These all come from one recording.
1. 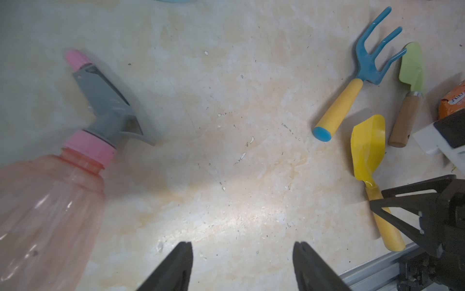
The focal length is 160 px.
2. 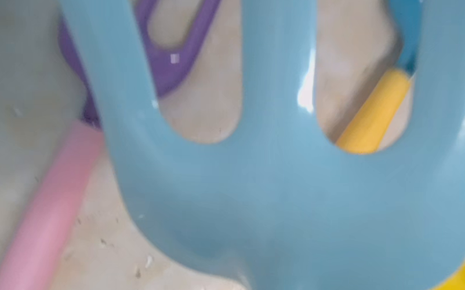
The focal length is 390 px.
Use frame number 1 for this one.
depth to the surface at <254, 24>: 7.5 in
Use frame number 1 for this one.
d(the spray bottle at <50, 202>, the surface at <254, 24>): 9.4 in
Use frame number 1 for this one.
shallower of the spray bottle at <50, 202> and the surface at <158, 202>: the spray bottle at <50, 202>
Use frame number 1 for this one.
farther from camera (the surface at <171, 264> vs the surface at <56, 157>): the surface at <56, 157>
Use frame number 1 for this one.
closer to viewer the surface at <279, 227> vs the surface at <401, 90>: the surface at <279, 227>
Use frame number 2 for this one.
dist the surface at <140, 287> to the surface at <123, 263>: 0.6 in
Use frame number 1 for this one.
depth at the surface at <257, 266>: 8.0 in
